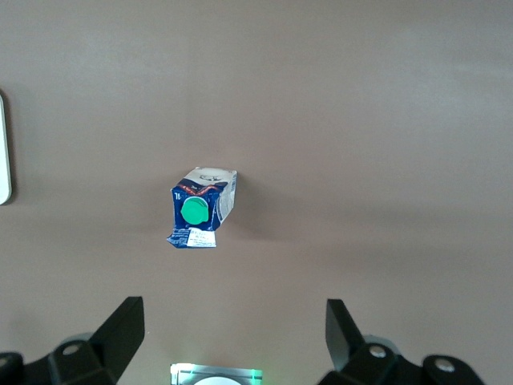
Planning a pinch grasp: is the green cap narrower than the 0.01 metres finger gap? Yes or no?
no
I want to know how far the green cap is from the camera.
I'd estimate 0.374 metres.
